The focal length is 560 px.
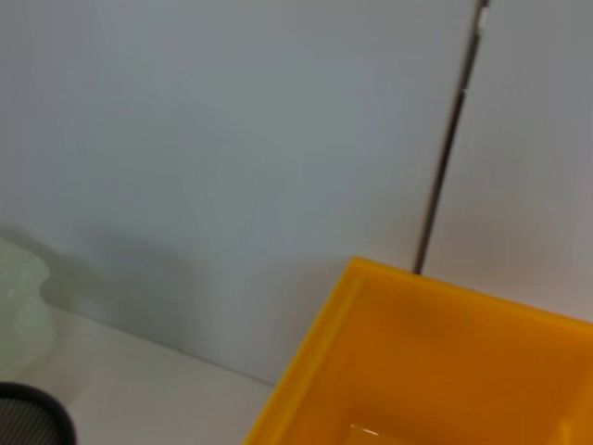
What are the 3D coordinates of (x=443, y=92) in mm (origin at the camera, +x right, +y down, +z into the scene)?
(62, -58, 250)

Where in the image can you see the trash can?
(417, 370)

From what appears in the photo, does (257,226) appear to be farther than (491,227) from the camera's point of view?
Yes

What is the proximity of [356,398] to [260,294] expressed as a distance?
8.7 centimetres

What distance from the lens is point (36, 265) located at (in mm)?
383

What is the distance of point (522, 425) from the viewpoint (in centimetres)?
31.8

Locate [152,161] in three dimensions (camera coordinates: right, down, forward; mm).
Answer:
(-87, -36, 326)

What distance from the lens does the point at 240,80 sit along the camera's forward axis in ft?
0.919

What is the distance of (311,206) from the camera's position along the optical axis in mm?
304

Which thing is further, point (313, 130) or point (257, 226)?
point (257, 226)

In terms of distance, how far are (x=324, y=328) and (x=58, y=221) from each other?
0.214 m

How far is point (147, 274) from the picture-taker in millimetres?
377

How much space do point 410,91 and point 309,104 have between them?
50 mm

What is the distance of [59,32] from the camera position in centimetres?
30.7

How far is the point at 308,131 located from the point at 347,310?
93 mm

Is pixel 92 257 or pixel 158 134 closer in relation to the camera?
pixel 158 134

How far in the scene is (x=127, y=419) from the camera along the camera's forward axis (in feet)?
1.144

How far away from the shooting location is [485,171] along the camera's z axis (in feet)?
0.884
